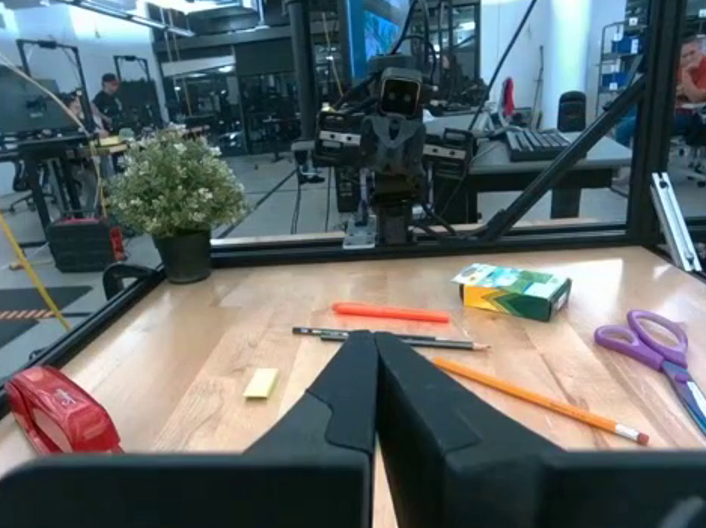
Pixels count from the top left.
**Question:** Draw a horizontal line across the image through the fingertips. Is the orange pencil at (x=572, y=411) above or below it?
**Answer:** below

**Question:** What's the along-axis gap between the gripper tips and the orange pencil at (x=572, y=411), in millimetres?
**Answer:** around 212 mm

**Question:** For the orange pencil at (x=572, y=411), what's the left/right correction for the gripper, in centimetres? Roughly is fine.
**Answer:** right by 17 cm

